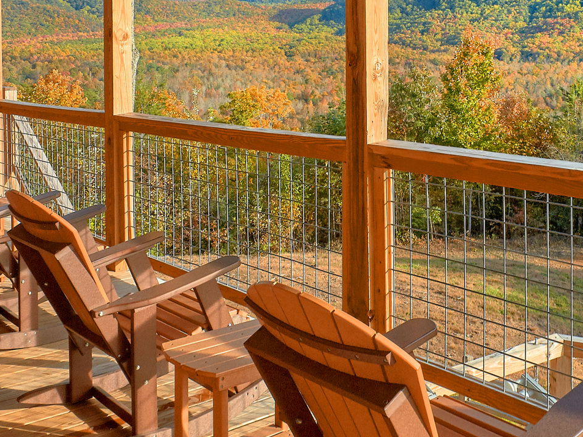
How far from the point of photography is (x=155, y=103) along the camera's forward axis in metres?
27.8

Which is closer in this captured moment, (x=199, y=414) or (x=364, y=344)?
(x=364, y=344)

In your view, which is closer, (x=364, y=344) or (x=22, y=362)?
(x=364, y=344)

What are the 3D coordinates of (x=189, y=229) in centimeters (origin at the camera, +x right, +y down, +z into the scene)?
(-59, 6, 495)

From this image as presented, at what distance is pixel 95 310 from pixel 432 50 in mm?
24772

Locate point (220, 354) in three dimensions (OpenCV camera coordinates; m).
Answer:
(-0.20, 0.39, 2.42)

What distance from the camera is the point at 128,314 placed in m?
2.86

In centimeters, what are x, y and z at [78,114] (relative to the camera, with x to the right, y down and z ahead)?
(-130, -64, 520)

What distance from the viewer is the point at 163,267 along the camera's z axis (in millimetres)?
4726

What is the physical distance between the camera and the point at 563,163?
243 cm

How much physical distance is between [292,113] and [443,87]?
17.4 ft

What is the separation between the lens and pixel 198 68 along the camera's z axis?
28704 millimetres

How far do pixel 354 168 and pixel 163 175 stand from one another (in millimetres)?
2401

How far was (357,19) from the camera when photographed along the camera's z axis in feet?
10.3

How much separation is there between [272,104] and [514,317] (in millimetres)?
14878

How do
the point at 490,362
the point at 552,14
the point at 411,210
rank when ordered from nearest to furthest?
the point at 411,210 < the point at 490,362 < the point at 552,14

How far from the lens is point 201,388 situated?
3314 millimetres

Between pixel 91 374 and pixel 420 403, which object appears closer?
pixel 420 403

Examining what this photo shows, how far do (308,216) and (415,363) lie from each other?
33.3 feet

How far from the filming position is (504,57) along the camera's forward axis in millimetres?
25490

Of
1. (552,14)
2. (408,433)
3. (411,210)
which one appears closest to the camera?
(408,433)

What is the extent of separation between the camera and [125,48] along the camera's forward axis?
16.4ft

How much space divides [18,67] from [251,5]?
857cm
